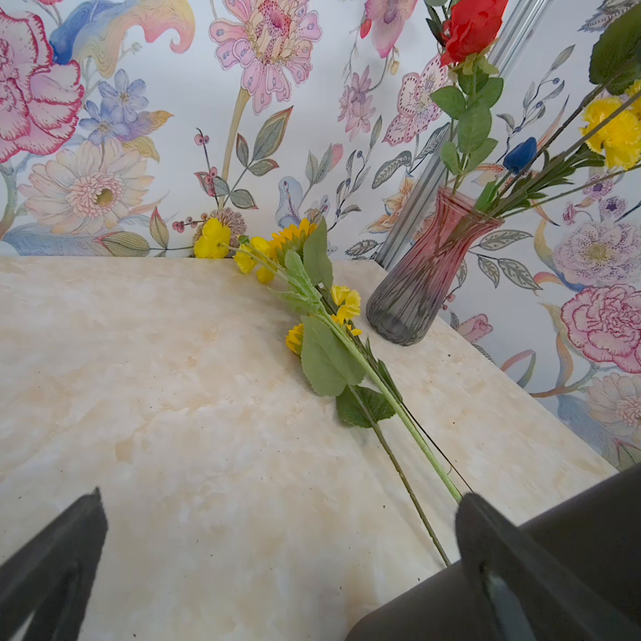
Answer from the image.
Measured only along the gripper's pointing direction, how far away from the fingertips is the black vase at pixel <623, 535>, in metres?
~0.013 metres
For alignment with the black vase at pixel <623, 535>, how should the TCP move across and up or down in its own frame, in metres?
0.115 metres to the right and 0.029 metres down
